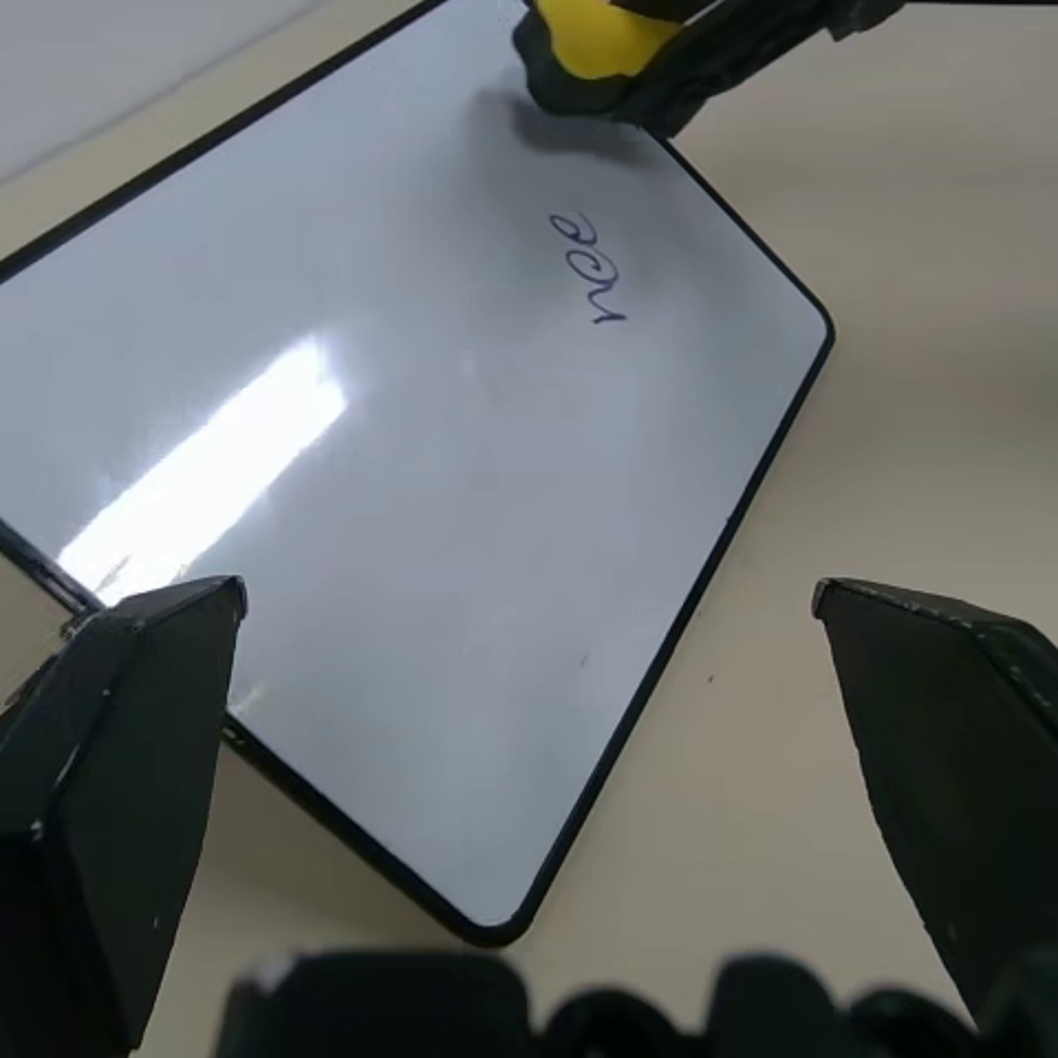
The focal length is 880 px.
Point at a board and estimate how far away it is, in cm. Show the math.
Location: (422, 353)
Edges: (140, 178), (679, 632)
Size in pixels = √((679 - 140)² + (632 - 178)²) = 705 px
Real size ≈ 19.8 cm
Distance from the camera = focal length × real size / size in pixels = 880 × 19.8 / 705 = 24.7 cm
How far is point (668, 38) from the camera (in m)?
0.265
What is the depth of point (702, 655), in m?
0.271
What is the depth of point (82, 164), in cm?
43.3
